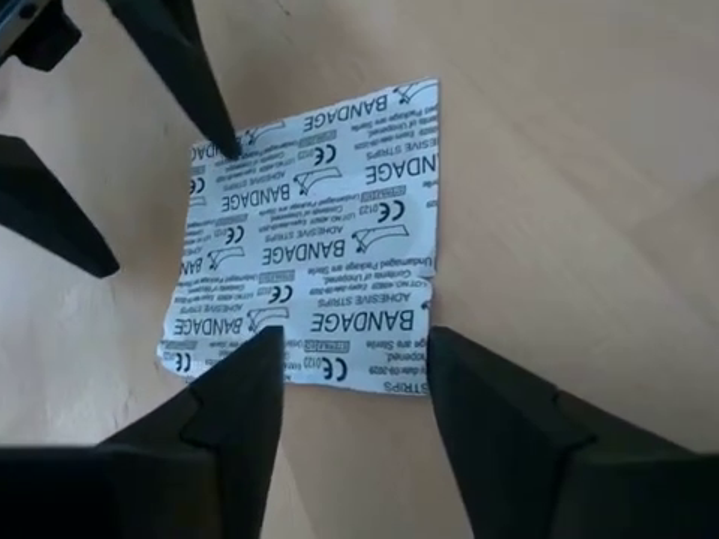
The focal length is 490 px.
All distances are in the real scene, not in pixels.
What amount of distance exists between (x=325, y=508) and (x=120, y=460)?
82 mm

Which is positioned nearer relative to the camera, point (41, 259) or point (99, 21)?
point (41, 259)

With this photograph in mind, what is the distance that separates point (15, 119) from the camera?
228 millimetres

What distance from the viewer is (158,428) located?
6.0cm

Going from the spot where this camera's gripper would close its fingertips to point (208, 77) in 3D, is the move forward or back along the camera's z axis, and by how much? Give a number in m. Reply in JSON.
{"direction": "forward", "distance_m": 0.021}

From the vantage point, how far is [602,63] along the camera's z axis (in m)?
0.099

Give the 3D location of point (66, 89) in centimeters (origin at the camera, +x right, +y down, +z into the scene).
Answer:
(-13.2, -8.2, 20.8)

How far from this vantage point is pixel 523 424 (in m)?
0.071

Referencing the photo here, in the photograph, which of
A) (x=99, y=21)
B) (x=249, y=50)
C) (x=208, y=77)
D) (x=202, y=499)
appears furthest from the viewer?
(x=99, y=21)

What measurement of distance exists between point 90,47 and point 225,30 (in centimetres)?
8.8

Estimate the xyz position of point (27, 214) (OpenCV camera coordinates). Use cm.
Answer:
(-9.5, -1.6, 13.1)

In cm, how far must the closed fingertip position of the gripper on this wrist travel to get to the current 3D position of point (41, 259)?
15.2

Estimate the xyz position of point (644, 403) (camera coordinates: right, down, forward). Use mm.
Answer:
(44, 21, 79)

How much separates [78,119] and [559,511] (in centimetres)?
21.8

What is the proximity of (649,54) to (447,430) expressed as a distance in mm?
80

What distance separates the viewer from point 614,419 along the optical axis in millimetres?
70

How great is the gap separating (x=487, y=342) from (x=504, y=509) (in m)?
0.030

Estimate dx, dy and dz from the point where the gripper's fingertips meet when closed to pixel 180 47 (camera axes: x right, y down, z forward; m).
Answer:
(-0.048, -0.076, 0.013)

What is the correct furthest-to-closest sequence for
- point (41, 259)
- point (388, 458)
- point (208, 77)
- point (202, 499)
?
point (41, 259)
point (208, 77)
point (388, 458)
point (202, 499)

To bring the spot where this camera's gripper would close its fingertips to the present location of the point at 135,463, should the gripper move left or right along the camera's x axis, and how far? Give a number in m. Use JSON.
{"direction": "left", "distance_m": 0.018}

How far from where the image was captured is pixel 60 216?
0.450 ft

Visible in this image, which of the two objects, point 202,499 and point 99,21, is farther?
point 99,21

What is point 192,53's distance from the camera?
125 mm

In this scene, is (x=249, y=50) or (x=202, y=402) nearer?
(x=202, y=402)

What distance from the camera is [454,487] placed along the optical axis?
95 mm

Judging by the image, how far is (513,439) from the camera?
2.89 inches

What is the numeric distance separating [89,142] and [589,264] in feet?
0.613
